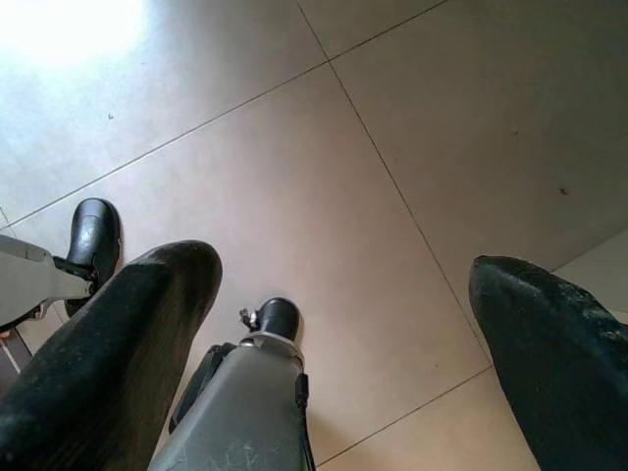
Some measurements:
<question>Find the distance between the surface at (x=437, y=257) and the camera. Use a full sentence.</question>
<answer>In this image, the depth of the surface at (x=437, y=257) is roughly 673 millimetres.</answer>
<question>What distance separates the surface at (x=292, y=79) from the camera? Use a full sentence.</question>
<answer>Relative to the camera, the surface at (x=292, y=79) sits at a depth of 649 millimetres.</answer>
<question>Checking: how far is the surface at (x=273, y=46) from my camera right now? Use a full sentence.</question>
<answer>From where the picture was taken, the surface at (x=273, y=46) is about 645 millimetres away.</answer>
